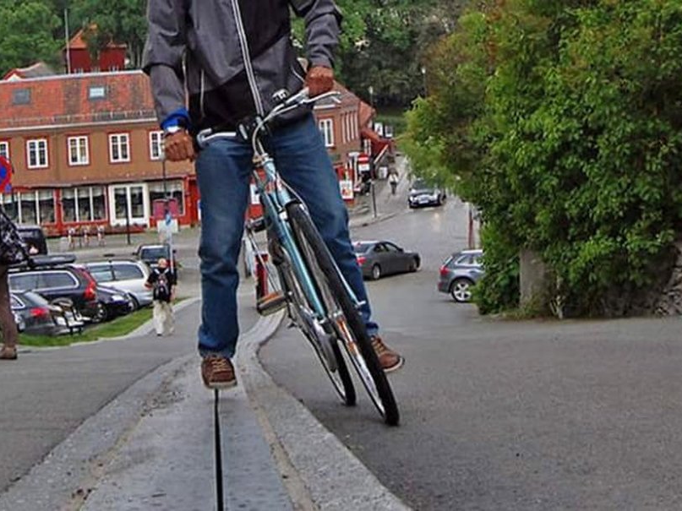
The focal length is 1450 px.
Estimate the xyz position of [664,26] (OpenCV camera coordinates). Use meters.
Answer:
(3.59, -2.54, 16.29)

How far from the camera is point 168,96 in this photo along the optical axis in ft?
19.1

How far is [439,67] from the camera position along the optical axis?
30987 millimetres

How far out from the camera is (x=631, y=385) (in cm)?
685

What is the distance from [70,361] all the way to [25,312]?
15.8 meters

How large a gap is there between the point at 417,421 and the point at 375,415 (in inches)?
7.5

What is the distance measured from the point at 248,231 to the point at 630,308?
11387 mm

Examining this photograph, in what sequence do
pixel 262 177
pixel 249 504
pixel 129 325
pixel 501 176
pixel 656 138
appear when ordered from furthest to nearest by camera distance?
pixel 129 325
pixel 501 176
pixel 656 138
pixel 262 177
pixel 249 504

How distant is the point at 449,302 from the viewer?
3769cm

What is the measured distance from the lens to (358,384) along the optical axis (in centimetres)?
644

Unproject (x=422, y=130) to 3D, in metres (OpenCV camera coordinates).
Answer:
(1.70, -2.60, 30.33)

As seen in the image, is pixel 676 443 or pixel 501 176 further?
pixel 501 176

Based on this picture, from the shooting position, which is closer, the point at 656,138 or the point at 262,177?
the point at 262,177

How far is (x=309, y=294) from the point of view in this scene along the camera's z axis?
5.62 meters

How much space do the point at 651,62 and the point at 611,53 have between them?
0.45 m

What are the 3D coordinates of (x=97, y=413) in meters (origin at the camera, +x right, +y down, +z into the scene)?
(-1.12, 0.73, 6.66)

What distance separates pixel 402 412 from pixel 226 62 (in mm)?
1601

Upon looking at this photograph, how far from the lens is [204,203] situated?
19.2ft

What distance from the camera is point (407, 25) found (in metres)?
77.7

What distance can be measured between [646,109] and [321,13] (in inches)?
448

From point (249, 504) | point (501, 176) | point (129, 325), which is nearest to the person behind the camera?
point (249, 504)

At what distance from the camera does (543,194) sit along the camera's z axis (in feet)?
59.5

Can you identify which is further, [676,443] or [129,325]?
[129,325]
